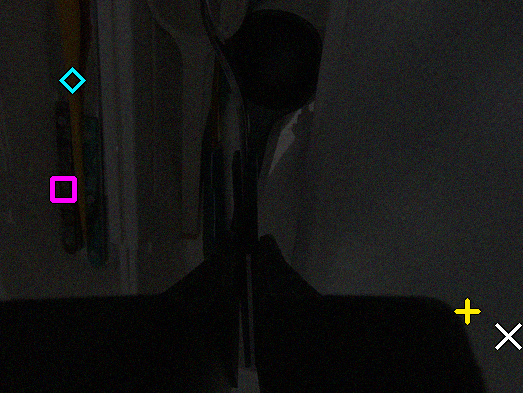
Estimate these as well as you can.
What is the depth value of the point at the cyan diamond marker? ~206 mm.
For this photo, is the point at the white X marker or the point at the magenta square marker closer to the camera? The point at the white X marker.
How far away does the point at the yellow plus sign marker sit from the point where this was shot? ~202 mm.
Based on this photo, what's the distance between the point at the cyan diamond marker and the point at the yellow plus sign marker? ~291 mm.
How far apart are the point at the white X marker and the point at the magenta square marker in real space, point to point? ~316 mm.
